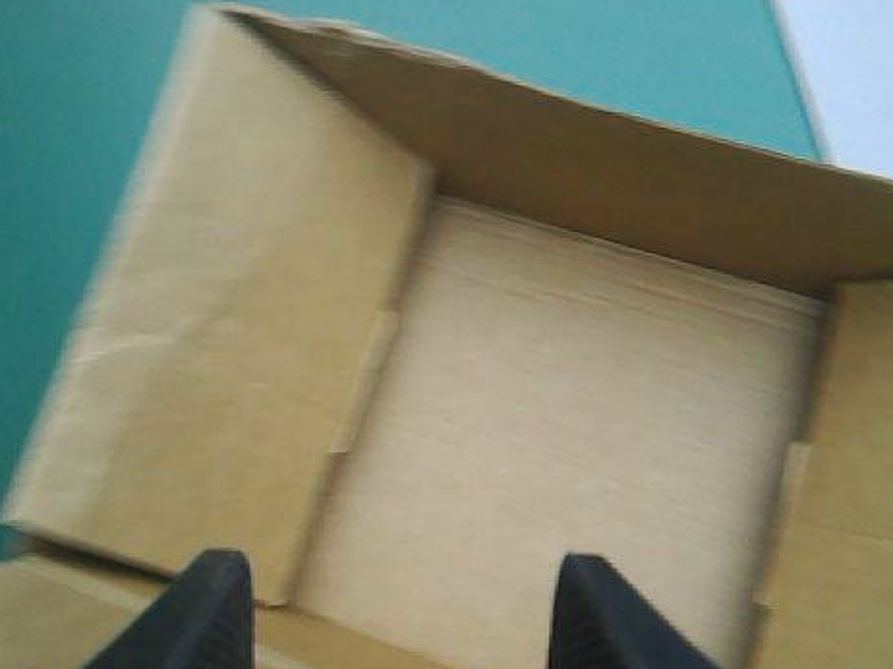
Query: Which way is the brown cardboard box at pixel <584, 432> from the fingertips, left or right, and how far?
Options: left 2.9 inches | right 2.9 inches
Result: right 2.9 inches
Query: How far does the arm still need to advance before the fingertips are even with the brown cardboard box at pixel <584, 432>?
Options: 9.2 inches | 13.9 inches
Result: 9.2 inches
